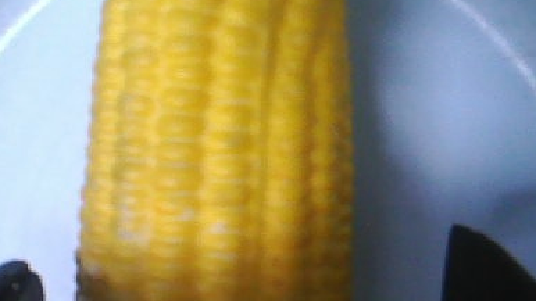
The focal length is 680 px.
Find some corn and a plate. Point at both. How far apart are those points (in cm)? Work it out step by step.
Corn: at (215, 248), depth ≈ 10.3 cm
Plate: at (503, 89), depth ≈ 13.2 cm
Gap across the image ≈ 6.0 cm
Depth gap = 13.2 - 10.3 = 2.9 cm
Distance = sqrt(gap across the image^2 + depth gap^2) = sqrt(6.0^2 + 2.9^2) = 6.7 cm
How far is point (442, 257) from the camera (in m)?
0.14
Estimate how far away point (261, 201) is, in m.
0.10
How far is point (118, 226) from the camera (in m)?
0.11
